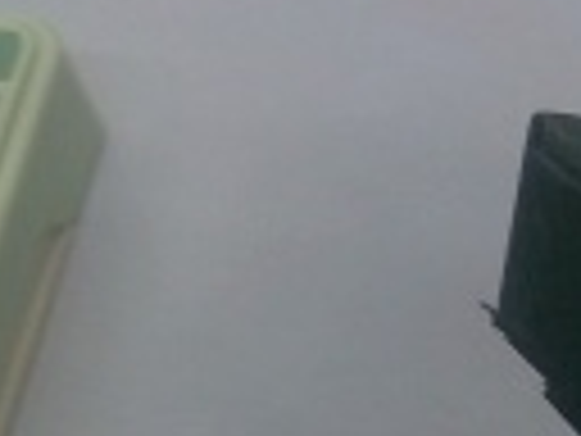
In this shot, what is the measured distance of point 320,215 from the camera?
198 mm

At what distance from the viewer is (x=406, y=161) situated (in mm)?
203

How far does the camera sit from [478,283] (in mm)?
189

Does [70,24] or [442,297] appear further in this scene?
[70,24]

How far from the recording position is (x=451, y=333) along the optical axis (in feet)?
0.601

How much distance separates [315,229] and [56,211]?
0.050m

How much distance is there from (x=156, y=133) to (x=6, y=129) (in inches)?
1.82

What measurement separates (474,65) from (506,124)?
16 mm

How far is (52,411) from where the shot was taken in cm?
17.5

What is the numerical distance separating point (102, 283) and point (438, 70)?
8.3 cm

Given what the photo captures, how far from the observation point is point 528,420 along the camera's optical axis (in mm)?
174

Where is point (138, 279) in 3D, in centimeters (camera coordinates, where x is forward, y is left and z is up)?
(19.0, 3.0, -1.2)

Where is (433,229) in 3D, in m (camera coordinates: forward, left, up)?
(0.195, -0.026, -0.002)

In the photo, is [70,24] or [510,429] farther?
[70,24]

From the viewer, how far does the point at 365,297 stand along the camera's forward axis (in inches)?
7.38

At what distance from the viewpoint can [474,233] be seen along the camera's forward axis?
0.194 m

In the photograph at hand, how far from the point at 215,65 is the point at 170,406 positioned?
80 mm

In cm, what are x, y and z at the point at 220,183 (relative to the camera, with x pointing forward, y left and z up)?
(20.2, 1.5, 0.7)

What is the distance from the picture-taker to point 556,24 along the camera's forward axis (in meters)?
0.219

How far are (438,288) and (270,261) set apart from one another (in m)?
0.030
